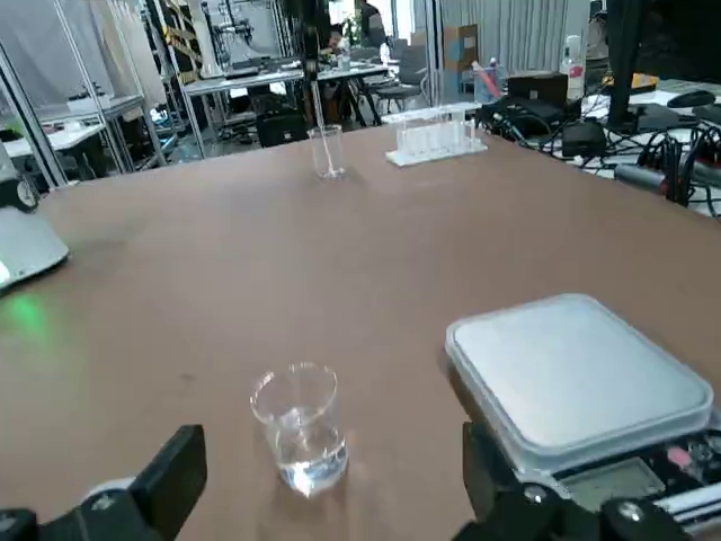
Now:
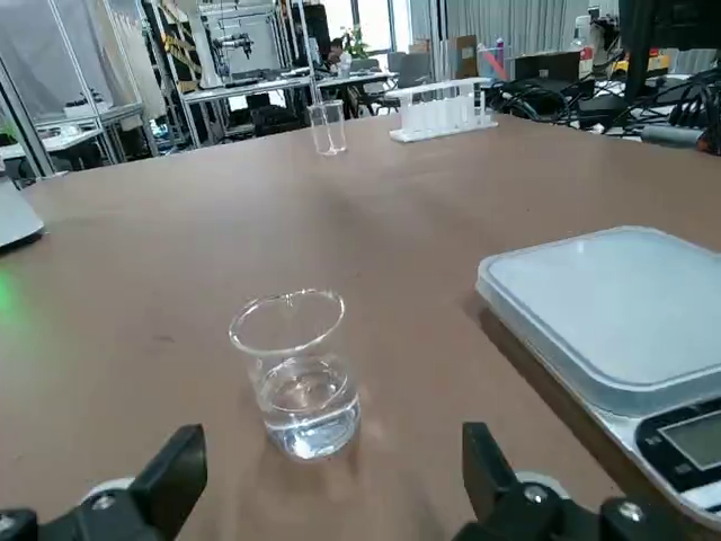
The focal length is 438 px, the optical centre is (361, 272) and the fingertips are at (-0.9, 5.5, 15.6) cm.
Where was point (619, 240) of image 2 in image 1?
[563, 309]
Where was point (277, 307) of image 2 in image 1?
[285, 375]
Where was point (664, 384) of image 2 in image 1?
[564, 450]
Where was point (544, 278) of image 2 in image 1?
[497, 347]
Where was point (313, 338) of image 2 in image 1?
[315, 409]
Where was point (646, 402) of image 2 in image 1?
[553, 462]
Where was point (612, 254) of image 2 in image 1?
[554, 324]
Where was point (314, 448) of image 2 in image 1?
[313, 482]
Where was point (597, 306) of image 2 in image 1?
[532, 376]
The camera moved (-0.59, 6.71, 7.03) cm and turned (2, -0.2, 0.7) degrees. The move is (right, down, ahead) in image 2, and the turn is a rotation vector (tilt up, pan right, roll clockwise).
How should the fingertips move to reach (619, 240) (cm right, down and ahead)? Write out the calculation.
In image 1: (563, 309)
Lens distortion: small
Corrected for the turn = (563, 309) rotated by (-2, 0.2, -0.7) degrees = (566, 322)
Parallax in y = 322 - 240 = 82 px
Pixels from centre = 322 - 272 = 50 px
Depth = (focal length × move down - pixels from centre × move ahead) / parallax = (438 × 6.71 - 50 × 7.03) / 82 = (2938.98 - 351.5) / 82 = 2587.48 / 82 = 31.6 cm
Right of the camera = (x - centre x) × depth / focal length = (619 - 361) × 31.6 / 438 = 18.6 cm
Down from the camera = (y - centre y) × depth / focal length = (240 - 272) × 31.6 / 438 = -2.3 cm
Offset = (right, down, depth) - fingertips = (18.6, -2.3, 31.6) - (-0.9, 5.5, 15.6) = (19.5, -7.8, 16.0) cm
Is that point where the fingertips would close? no
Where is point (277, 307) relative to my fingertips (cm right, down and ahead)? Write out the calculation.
In image 1: (285, 375)
Lens distortion: small
Corrected for the turn = (285, 375) rotated by (-2, 0.2, -0.7) degrees = (287, 392)
Parallax in y = 392 - 307 = 85 px
Pixels from centre = 392 - 272 = 120 px
Depth = (focal length × move down - pixels from centre × move ahead) / parallax = (438 × 6.71 - 120 × 7.03) / 85 = (2938.98 - 843.6) / 85 = 2095.38 / 85 = 24.7 cm
Right of the camera = (x - centre x) × depth / focal length = (277 - 361) × 24.7 / 438 = -4.7 cm
Down from the camera = (y - centre y) × depth / focal length = (307 - 272) × 24.7 / 438 = 2.0 cm
Offset = (right, down, depth) - fingertips = (-4.7, 2.0, 24.7) - (-0.9, 5.5, 15.6) = (-3.8, -3.5, 9.1) cm
Is that point where the fingertips would close? no
